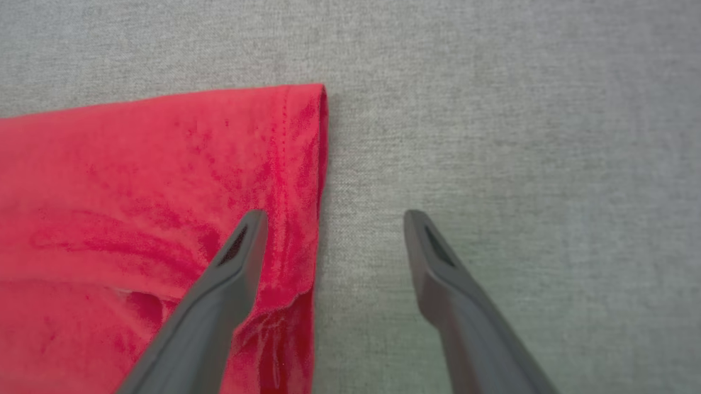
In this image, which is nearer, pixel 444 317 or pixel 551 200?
pixel 444 317

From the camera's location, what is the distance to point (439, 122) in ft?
0.456

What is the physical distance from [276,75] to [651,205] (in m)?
0.153

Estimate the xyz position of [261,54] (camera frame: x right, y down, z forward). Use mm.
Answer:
(-39, -63, 150)

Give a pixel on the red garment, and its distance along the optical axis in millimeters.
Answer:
(56,217), 134 millimeters

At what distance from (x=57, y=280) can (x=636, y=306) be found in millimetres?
220

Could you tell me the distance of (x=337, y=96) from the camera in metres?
0.144

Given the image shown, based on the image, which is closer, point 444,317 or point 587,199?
point 444,317

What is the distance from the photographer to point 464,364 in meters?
0.068

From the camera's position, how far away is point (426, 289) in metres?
0.085

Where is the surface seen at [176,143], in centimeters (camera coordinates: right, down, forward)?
(-6.7, -2.1, 12.9)

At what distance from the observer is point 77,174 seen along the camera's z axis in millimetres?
132

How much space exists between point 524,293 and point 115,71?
0.201 meters

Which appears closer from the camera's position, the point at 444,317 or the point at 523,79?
the point at 444,317

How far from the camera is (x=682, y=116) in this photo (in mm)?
132

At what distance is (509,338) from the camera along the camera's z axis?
0.067 meters

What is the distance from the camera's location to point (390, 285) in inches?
5.17
